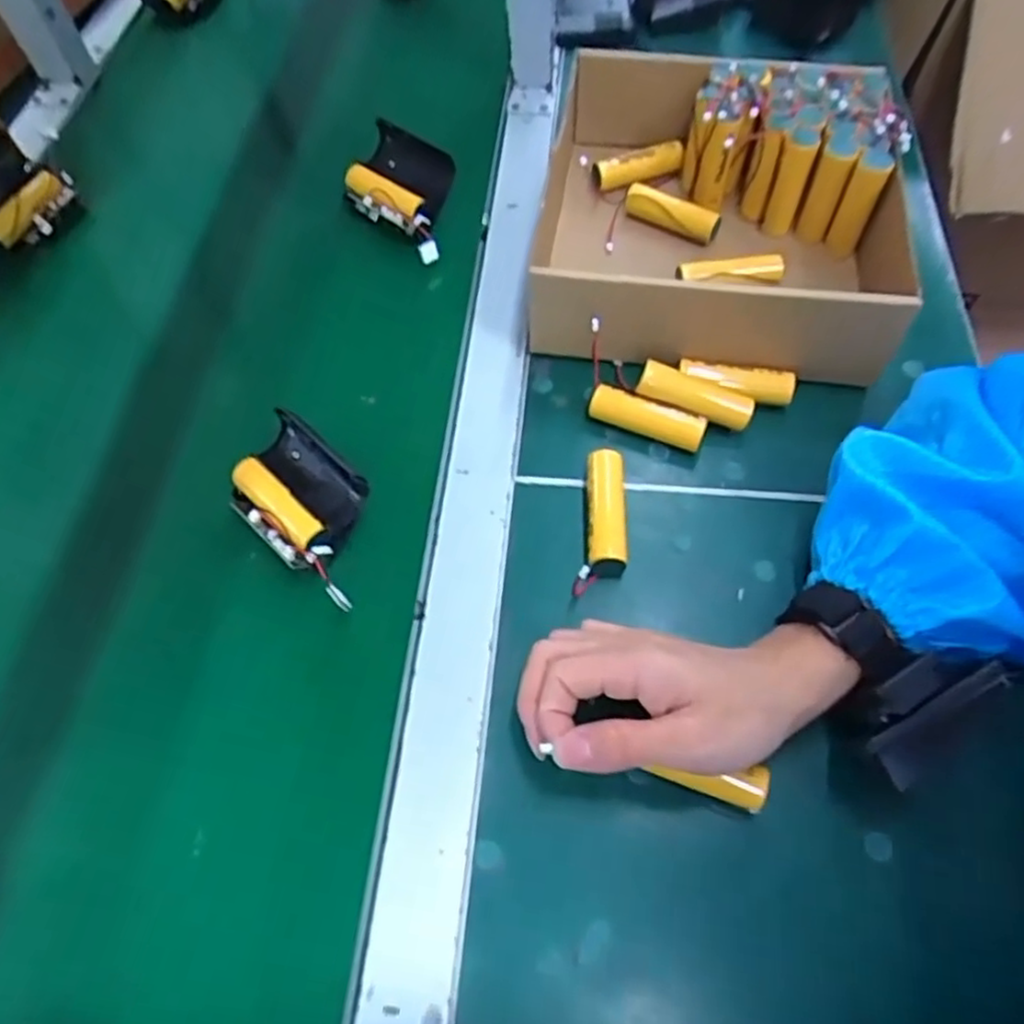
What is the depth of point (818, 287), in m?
0.451
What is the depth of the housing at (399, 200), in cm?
54.3
